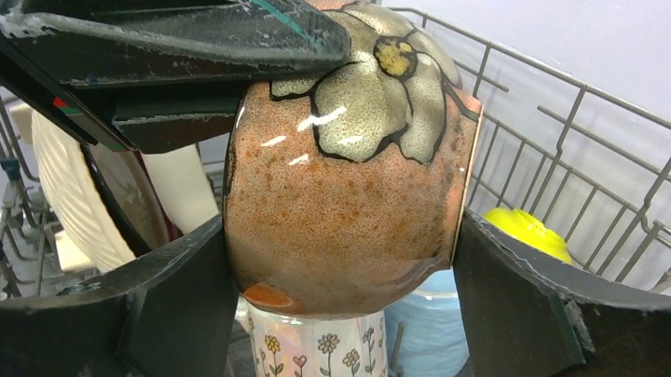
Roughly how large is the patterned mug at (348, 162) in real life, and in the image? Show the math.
True span ≈ 9.8 cm
Opposite edges: (318, 317), (379, 6)
Apparent span = √((379 - 318)² + (317 - 6)²) = 317 px
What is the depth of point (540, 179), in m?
0.444
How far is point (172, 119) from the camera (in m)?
0.123
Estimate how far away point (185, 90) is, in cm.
12.0
